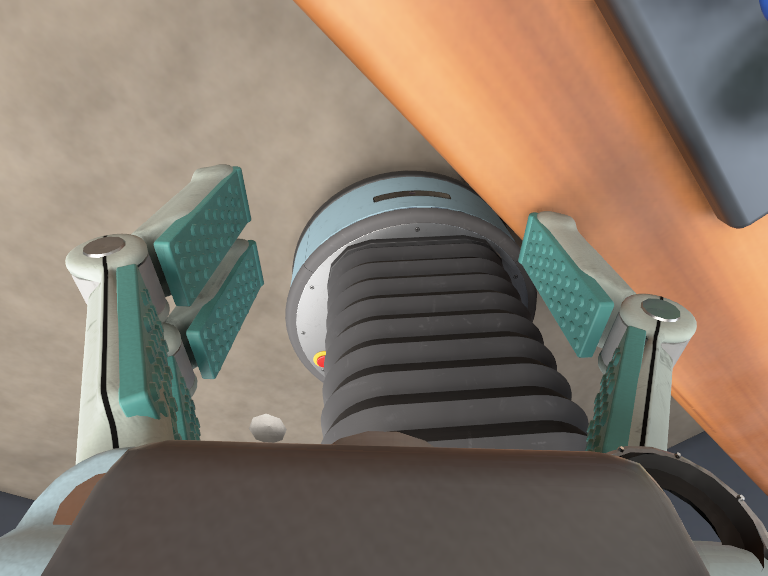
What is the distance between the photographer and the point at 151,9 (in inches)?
27.22

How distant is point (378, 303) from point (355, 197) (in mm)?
288

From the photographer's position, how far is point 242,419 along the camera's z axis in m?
1.339

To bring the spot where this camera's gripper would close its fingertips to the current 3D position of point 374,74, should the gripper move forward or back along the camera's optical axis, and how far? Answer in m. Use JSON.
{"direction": "back", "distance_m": 0.023}

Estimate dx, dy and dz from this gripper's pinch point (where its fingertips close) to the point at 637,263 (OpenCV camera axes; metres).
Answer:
(0.089, 0.004, 0.017)

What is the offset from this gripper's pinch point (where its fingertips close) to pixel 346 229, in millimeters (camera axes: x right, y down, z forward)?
(-65, -86, 566)

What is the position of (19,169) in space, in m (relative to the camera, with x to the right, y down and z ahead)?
(-0.727, -0.236, 0.827)

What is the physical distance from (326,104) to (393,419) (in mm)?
627

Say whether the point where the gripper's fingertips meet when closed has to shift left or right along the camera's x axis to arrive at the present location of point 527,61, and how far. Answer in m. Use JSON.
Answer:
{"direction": "right", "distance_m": 0.035}

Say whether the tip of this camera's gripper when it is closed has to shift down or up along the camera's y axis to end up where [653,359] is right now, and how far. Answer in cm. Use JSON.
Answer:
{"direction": "down", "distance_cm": 2.7}

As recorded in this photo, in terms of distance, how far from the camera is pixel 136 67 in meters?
0.739

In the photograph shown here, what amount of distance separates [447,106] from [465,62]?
0.037 feet

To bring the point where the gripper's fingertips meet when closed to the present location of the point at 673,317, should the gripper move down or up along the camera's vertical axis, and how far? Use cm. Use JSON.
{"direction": "down", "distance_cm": 1.9}

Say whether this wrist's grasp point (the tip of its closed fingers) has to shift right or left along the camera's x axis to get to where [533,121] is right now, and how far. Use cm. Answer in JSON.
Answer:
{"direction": "right", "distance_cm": 4.0}

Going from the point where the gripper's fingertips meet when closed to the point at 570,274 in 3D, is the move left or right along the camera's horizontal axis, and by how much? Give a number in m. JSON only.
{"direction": "right", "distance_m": 0.047}

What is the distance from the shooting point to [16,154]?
2.658ft

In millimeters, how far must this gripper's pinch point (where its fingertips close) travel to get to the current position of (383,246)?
565

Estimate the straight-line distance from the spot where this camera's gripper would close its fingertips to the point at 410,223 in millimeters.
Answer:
570

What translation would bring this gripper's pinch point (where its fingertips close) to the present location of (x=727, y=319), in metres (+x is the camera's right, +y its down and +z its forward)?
(0.139, 0.026, 0.038)

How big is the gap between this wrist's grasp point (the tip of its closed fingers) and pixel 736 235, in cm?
12.2
